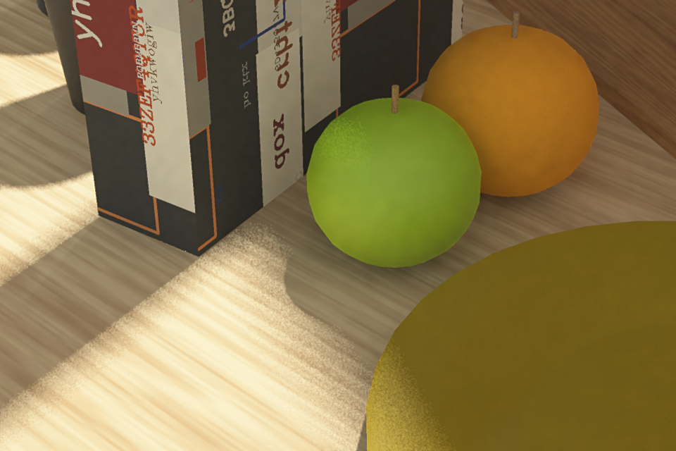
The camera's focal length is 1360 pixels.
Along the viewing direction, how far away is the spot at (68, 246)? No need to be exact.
About 51 cm.
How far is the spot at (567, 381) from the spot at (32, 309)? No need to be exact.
About 19 cm.
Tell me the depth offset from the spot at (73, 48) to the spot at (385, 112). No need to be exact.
About -9 cm.
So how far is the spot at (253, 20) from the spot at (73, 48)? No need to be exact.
About 12 cm.
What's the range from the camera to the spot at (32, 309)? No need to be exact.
About 48 cm.
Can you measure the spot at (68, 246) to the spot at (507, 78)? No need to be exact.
About 18 cm.
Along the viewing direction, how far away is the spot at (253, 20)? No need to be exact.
About 49 cm.
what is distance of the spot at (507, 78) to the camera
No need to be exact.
About 50 cm.
